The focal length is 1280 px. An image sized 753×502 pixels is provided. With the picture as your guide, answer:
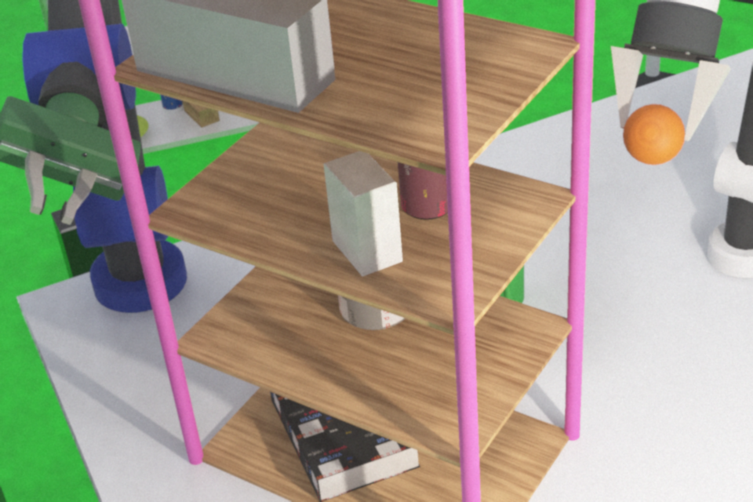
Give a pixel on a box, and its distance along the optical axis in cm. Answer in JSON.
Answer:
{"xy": [363, 212], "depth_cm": 113.4}

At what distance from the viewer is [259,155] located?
53.04 inches

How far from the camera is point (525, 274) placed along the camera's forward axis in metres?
1.70

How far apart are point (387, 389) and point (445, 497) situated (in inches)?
6.97

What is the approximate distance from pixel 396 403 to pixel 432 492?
174 millimetres

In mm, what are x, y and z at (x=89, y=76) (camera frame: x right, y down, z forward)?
(-311, -190, 1390)

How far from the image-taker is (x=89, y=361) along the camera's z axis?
1628 mm

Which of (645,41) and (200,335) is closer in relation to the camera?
(645,41)

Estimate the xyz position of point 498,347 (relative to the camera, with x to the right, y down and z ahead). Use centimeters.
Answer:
(12.7, 10.0, 133.6)

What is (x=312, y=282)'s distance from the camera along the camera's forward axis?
1.18m

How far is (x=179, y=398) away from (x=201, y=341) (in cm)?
7.6

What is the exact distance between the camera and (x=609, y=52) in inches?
143.19

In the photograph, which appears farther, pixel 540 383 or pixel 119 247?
pixel 119 247

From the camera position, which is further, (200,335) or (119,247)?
(119,247)

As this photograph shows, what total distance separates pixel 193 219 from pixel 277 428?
34.2 centimetres

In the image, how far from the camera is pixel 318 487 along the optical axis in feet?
4.57

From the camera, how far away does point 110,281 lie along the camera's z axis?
1.70 metres

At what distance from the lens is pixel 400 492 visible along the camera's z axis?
4.628 ft
